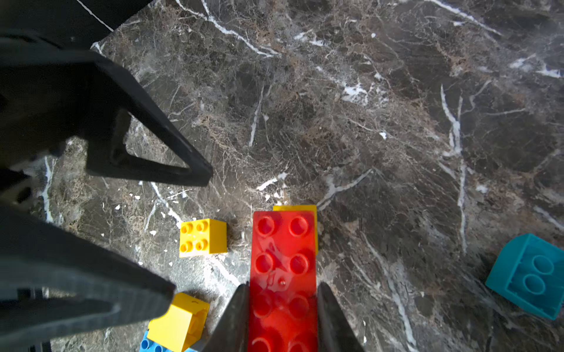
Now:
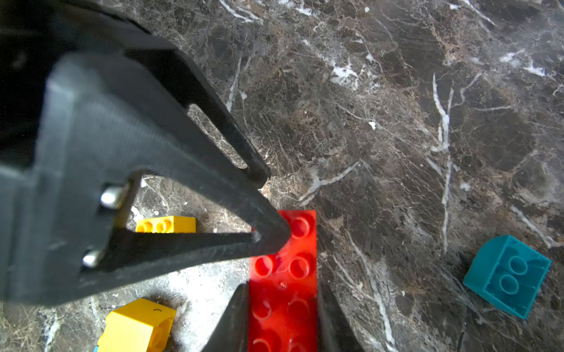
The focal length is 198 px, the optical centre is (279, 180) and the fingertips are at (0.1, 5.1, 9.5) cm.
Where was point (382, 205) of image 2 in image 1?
[397, 209]
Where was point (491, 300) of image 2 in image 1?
[518, 302]
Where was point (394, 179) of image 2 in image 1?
[406, 184]
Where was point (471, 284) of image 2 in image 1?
[493, 284]
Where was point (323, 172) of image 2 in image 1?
[338, 179]
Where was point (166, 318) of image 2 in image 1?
[202, 309]
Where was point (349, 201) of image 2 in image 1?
[363, 205]
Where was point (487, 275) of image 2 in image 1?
[508, 274]
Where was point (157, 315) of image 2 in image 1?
[194, 306]
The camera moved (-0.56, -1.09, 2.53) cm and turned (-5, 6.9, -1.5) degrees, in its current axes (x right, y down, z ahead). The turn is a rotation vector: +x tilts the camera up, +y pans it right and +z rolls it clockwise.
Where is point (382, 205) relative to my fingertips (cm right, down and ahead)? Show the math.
Same point in image 1: (397, 209)
Lens distortion: small
Corrected for the turn = (397, 209) rotated by (5, -6.9, 1.5) degrees = (365, 193)
Parallax in x = 365 - 382 = -17 px
Pixels from centre = 365 - 279 = 86 px
Depth = (focal length * move right - pixels from centre * move ahead) / parallax = (198 * (-0.56) - 86 * 2.53) / (-17) = (-110.88 - 217.58) / (-17) = -328.46 / (-17) = 19.3 cm
Right of the camera ~ 10.1 cm
Down from the camera ~ 2.3 cm
From the fingertips = (right, down, depth) - fingertips = (10.1, 2.3, 19.3) - (0.1, 5.1, 9.5) = (10.0, -2.8, 9.8) cm
Between the fingers? no
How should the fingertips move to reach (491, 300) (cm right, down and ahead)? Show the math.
Same point in image 1: (518, 302)
Lens distortion: small
Corrected for the turn = (518, 302) rotated by (5, -6.9, 1.5) degrees = (456, 272)
Parallax in x = 456 - 491 = -35 px
Pixels from centre = 456 - 279 = 177 px
Depth = (focal length * move right - pixels from centre * move ahead) / parallax = (198 * (-0.56) - 177 * 2.53) / (-35) = (-110.88 - 447.81) / (-35) = -558.69 / (-35) = 16.0 cm
Right of the camera ~ 17.3 cm
Down from the camera ~ 9.1 cm
From the fingertips = (right, down, depth) - fingertips = (17.3, 9.1, 16.0) - (0.1, 5.1, 9.5) = (17.2, 4.0, 6.5) cm
Between the fingers? no
